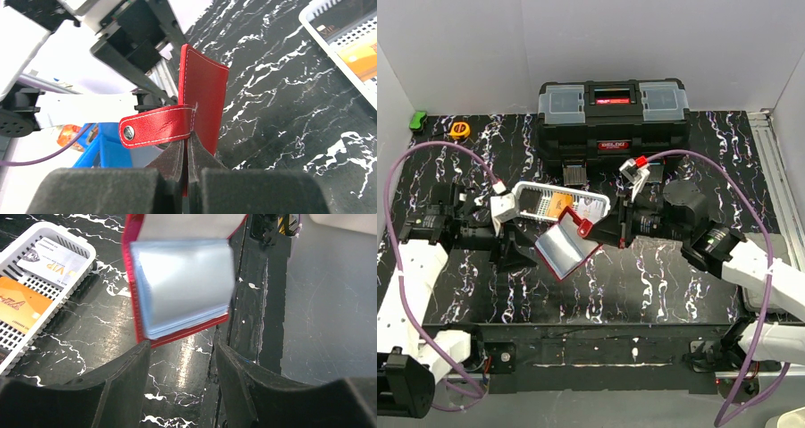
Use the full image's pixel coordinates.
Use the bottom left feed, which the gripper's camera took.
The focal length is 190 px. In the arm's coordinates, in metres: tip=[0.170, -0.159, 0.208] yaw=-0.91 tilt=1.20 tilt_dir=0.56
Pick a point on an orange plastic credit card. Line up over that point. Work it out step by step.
Orange plastic credit card: pixel (18, 308)
Going straight down, the gripper lands at: (153, 366)
Offset right in the image ≈ -0.206 m
Offset up in the image ≈ 0.076 m
Image right, in the arm's axes = (cos(yaw), sin(yaw)) = (cos(-0.91), sin(-0.91)) = (0.614, -0.790)
Image up, in the arm's axes = (-sin(yaw), cos(yaw)) = (0.790, 0.614)
Move = offset right × image right + offset up × image up = -0.206 × (0.614, -0.790) + 0.076 × (0.790, 0.614) = (-0.066, 0.209) m
New position = tip + move = (0.170, -0.159) + (-0.066, 0.209) = (0.104, 0.050) m
Length of the move = √((-0.066)² + 0.209²) = 0.219 m
Lined up to begin with (within 0.02 m)? 0.219 ≥ 0.02, so no
